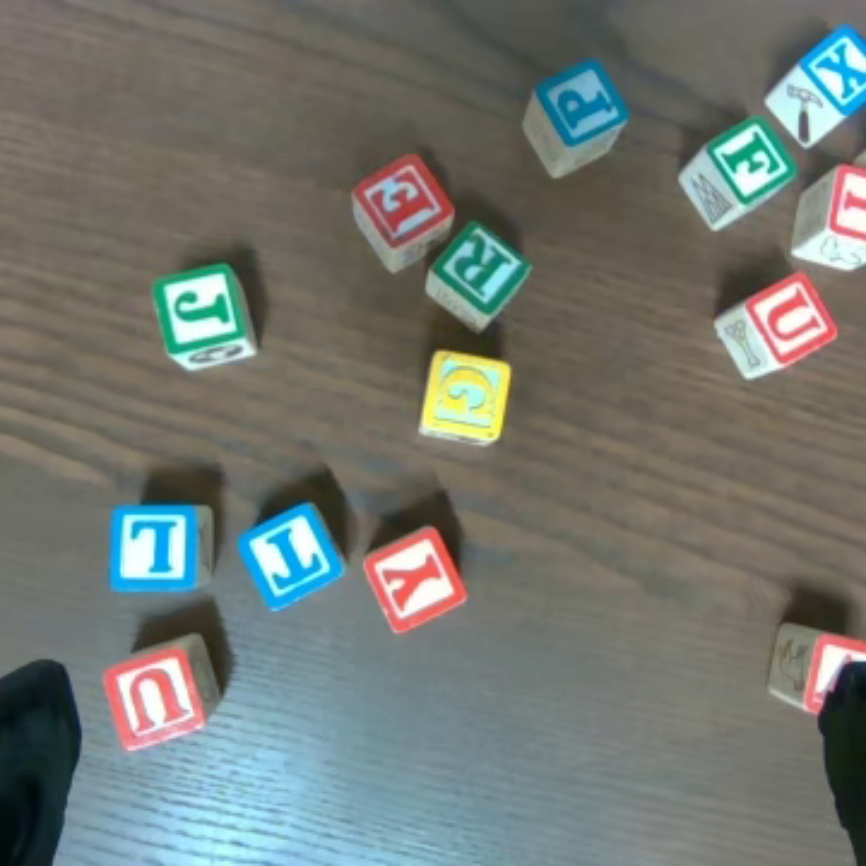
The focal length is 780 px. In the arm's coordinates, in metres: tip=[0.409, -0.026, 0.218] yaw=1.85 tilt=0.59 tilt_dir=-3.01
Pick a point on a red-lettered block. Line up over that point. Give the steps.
Red-lettered block: at (414, 576)
Spot straight below the gripper: (386, 590)
Offset right in the picture ~ 0.010 m
Offset up in the picture ~ 0.005 m
Picture right, in the arm's axes = (cos(yaw), sin(yaw)) = (cos(1.85), sin(1.85)) = (-0.276, 0.961)
Picture up, in the arm's axes = (-sin(yaw), cos(yaw)) = (-0.961, -0.276)
Move = offset right * picture right + offset up * picture up = 0.010 * (-0.276, 0.961) + 0.005 * (-0.961, -0.276) = (-0.008, 0.008) m
New position = tip + move = (0.409, -0.026) + (-0.008, 0.008) = (0.401, -0.018) m
Length of the move = sqrt((-0.008)**2 + 0.008**2) = 0.011 m
Lined up already (within 0.02 m)? 0.011 < 0.02, so yes
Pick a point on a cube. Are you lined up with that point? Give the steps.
Cube: at (739, 169)
Spot straight below the gripper: (386, 590)
Offset right in the picture ~ 0.136 m
Offset up in the picture ~ 0.166 m
Picture right, in the arm's axes = (cos(yaw), sin(yaw)) = (cos(1.85), sin(1.85)) = (-0.276, 0.961)
Picture up, in the arm's axes = (-sin(yaw), cos(yaw)) = (-0.961, -0.276)
Move = offset right * picture right + offset up * picture up = 0.136 * (-0.276, 0.961) + 0.166 * (-0.961, -0.276) = (-0.197, 0.085) m
New position = tip + move = (0.409, -0.026) + (-0.197, 0.085) = (0.212, 0.059) m
Length of the move = sqrt((-0.197)**2 + 0.085**2) = 0.215 m
Lined up (within 0.02 m)? 0.215 >= 0.02, so no
